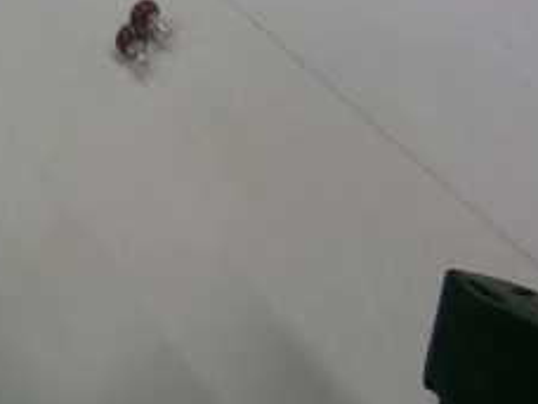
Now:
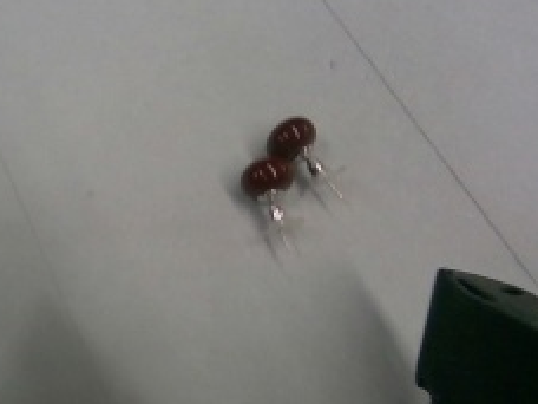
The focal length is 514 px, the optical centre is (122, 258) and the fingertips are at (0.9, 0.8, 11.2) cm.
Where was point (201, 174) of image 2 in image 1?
[92, 51]
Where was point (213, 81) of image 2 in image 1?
out of view
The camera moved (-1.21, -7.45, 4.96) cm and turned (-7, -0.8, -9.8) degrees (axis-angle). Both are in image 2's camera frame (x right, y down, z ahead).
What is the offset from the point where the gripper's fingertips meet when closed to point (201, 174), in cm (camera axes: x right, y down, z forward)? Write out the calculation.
Same point in image 1: (92, 51)
Lens distortion: small
With the camera's turn undone = (92, 51) rotated by (7, 0.8, 9.8) degrees = (141, -27)
Disparity in y = -27 - 174 = -201 px
Pixels from centre = -27 - 258 = -285 px
Depth = (focal length * move down - pixels from centre * move ahead) / disparity = (514 * (-7.45) - (-285) * 4.96) / (-201) = (-3829.3 - (-1413.6)) / (-201) = -2415.7 / (-201) = 12.0 cm
Right of the camera = (x - centre x) * depth / focal length = (201 - 122) * 12.0 / 514 = 1.8 cm
Down from the camera = (y - centre y) * depth / focal length = (174 - 258) * 12.0 / 514 = -2.0 cm
From the fingertips = (right, down, depth) - fingertips = (1.8, -2.0, 12.0) - (0.9, 0.8, 11.2) = (0.9, -2.8, 0.8) cm
Is that point where the fingertips would close? no
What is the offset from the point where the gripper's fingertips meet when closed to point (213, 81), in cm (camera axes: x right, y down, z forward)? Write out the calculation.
Same point in image 1: out of view, so can't triangulate
Estimated depth: about 12.5 cm
Right of the camera = (x - centre x) * depth / focal length = (213 - 122) * 12.5 / 514 = 2.2 cm
Down from the camera = (y - centre y) * depth / focal length = (81 - 258) * 12.5 / 514 = -4.3 cm
From the fingertips = (right, down, depth) - fingertips = (2.2, -4.3, 12.5) - (0.9, 0.8, 11.2) = (1.3, -5.1, 1.3) cm
Is that point where the fingertips would close? no
